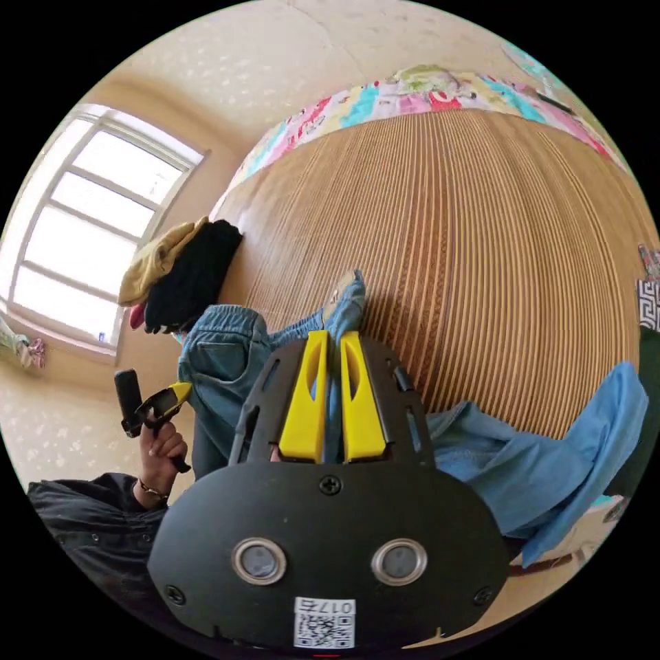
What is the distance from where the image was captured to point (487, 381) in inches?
7.38

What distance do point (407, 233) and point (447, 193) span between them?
0.12 metres

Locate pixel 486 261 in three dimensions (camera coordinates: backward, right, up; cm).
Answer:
(-20.5, 21.7, 10.8)

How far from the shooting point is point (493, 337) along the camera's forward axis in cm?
19.1

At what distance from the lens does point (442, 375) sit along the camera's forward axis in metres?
0.22

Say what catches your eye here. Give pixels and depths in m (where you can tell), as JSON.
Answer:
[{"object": "leg", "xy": [550, 460]}, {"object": "jeans", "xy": [227, 357]}, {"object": "bed", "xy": [481, 241], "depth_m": 0.211}]

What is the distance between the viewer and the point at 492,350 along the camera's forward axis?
0.623 ft

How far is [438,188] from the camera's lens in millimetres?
256

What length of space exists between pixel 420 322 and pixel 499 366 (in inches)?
4.75

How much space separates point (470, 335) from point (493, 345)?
34mm

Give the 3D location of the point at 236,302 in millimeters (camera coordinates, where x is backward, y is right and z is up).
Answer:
(-505, -271, 105)

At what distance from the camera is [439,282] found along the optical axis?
0.793 feet

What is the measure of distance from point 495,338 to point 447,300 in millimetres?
81

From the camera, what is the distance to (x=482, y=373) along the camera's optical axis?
192 mm

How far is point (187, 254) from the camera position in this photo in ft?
1.52
